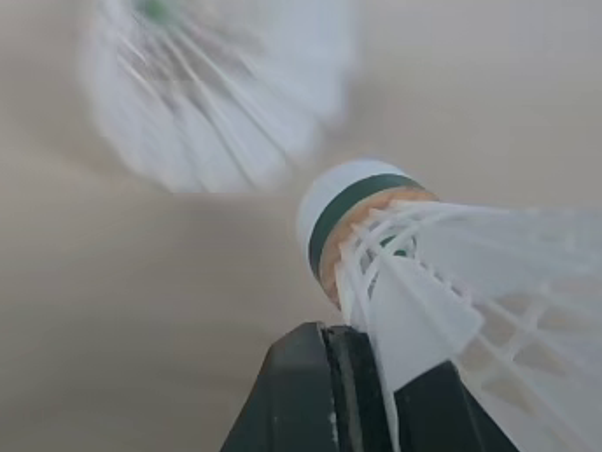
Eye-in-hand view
Looking at the spot at (x=125, y=4) and the spot at (x=51, y=200), the camera sits closer to the spot at (x=51, y=200).
The camera is separated from the spot at (x=294, y=433) by 6.4 cm.
Looking through the camera, the spot at (x=97, y=146) is about 16.3 cm away.
The estimated distance from the spot at (x=378, y=442) to the spot at (x=125, y=4) is 18.5 cm.
Looking at the spot at (x=426, y=260) and the spot at (x=378, y=442), the camera sits closer to the spot at (x=378, y=442).
The spot at (x=298, y=339) sits 8.0 cm from the camera.
A straight line from the spot at (x=294, y=433) to the spot at (x=97, y=146) would be 11.6 cm long.
Going straight from the spot at (x=426, y=260) to the spot at (x=298, y=339) covers 3.1 cm.
